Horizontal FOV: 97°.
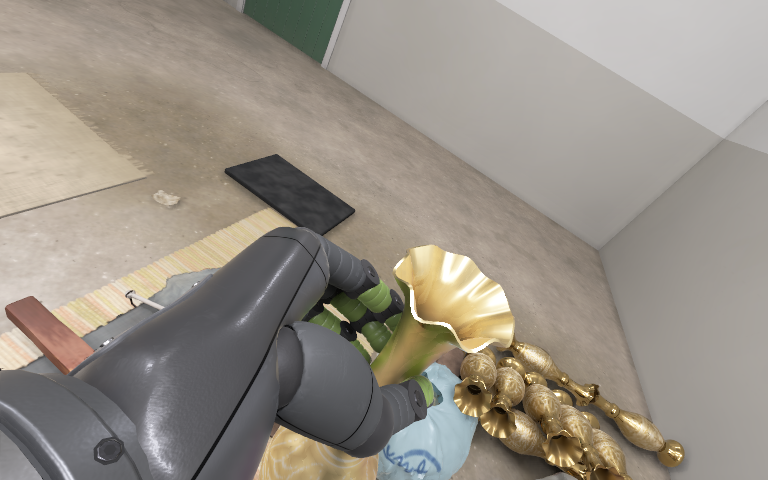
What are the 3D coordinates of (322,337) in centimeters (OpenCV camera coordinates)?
(-1.8, 2.8, 10.0)

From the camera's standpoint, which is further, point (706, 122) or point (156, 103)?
point (706, 122)

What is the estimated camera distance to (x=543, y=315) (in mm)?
1416

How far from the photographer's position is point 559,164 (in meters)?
2.292

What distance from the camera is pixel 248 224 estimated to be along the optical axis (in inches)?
40.12

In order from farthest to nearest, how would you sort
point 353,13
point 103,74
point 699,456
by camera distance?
point 353,13
point 103,74
point 699,456

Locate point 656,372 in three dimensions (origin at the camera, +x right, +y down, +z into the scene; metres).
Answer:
(1.059, 0.515, 1.337)

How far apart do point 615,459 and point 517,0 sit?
2.299 meters

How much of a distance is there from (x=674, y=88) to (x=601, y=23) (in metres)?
0.545

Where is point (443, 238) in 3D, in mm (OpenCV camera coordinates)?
(261, -7, 1510)

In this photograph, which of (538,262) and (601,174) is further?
(601,174)

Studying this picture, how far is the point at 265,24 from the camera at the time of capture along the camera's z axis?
269.7 cm

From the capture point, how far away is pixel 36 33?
1245 millimetres

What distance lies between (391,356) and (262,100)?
1.809 metres

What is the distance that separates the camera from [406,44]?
2.360 m

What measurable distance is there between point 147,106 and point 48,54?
35.6cm

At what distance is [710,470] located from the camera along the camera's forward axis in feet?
3.177

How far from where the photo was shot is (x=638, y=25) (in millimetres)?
1874

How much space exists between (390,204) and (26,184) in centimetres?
111.9

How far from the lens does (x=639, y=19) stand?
1.863 metres

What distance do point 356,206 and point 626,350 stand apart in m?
1.345

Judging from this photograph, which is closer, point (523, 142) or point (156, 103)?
point (156, 103)

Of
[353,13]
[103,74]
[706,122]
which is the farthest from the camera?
[353,13]
